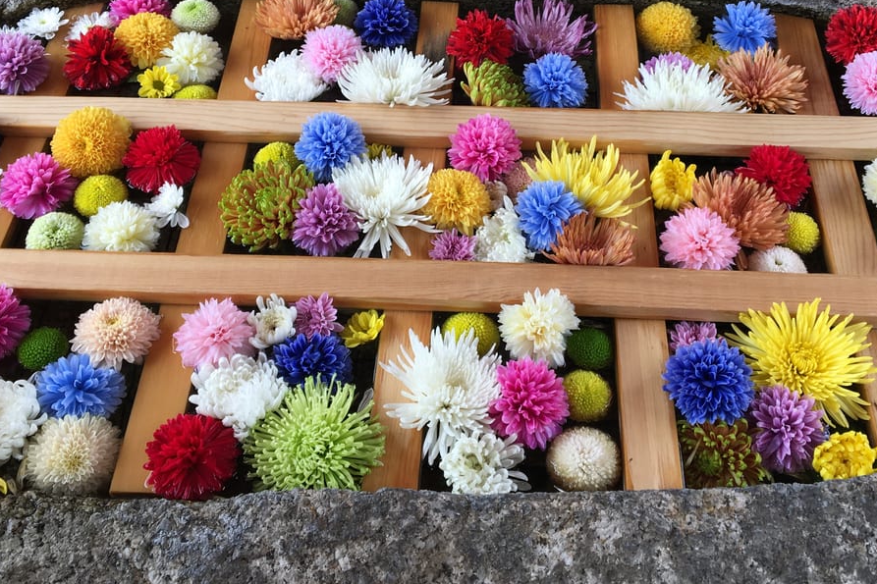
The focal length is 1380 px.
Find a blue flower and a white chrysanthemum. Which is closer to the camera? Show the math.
Blue flower: at (708, 382), depth ~ 113.8 cm
White chrysanthemum: at (679, 90), depth ~ 138.6 cm
Comparison: 113.8 < 138.6
Closer: blue flower
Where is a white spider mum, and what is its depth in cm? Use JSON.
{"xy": [444, 388], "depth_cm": 113.8}
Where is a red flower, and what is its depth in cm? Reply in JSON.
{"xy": [191, 457], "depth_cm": 109.7}
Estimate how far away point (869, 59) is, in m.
1.399
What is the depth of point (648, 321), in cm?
121.3
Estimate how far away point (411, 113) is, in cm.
137.0
